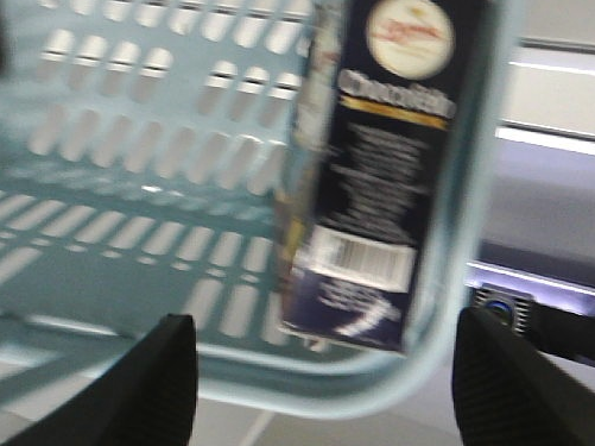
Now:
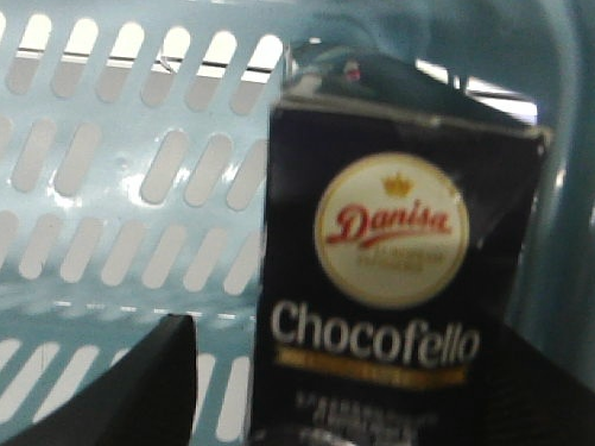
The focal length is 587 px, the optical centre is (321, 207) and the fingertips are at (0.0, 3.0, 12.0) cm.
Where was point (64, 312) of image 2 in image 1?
[151, 199]
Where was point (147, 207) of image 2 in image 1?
[201, 117]
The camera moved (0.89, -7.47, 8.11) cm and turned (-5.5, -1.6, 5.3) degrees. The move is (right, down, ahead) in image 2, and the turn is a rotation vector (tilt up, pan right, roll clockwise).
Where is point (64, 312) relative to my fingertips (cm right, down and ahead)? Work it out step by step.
Match in image 1: (151, 199)
Lens distortion: small
Corrected for the turn = (151, 199) rotated by (5.5, 1.6, -5.3) degrees = (165, 158)
Shift in y = 158 - 312 = -154 px
Pixels from centre = 158 - 207 = -49 px
Depth = (focal length * move down - pixels from centre * move ahead) / shift = (587 * (-7.47) - (-49) * 8.11) / (-154) = (-4384.89 - (-397.39)) / (-154) = -3987.5 / (-154) = 25.9 cm
Right of the camera = (x - centre x) * depth / focal length = (64 - 321) * 25.9 / 587 = -11.3 cm
Down from the camera = (y - centre y) * depth / focal length = (312 - 207) * 25.9 / 587 = 4.6 cm
Offset = (right, down, depth) - fingertips = (-11.3, 4.6, 25.9) - (0.0, 3.0, 12.0) = (-11.3, 1.6, 13.9) cm
If I closed now, would that point be between the fingertips? no
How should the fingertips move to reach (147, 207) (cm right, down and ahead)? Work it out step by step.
Match in image 1: (201, 117)
Lens distortion: small
Corrected for the turn = (201, 117) rotated by (5.5, 1.6, -5.3) degrees = (205, 70)
Shift in y = 70 - 207 = -137 px
Pixels from centre = 70 - 207 = -137 px
Depth = (focal length * move down - pixels from centre * move ahead) / shift = (587 * (-7.47) - (-137) * 8.11) / (-137) = (-4384.89 - (-1111.07)) / (-137) = -3273.82 / (-137) = 23.9 cm
Right of the camera = (x - centre x) * depth / focal length = (147 - 321) * 23.9 / 587 = -7.1 cm
Down from the camera = (y - centre y) * depth / focal length = (207 - 207) * 23.9 / 587 = 0.0 cm
Offset = (right, down, depth) - fingertips = (-7.1, 0.0, 23.9) - (0.0, 3.0, 12.0) = (-7.1, -3.0, 11.9) cm
If I closed now, would that point be between the fingertips? no
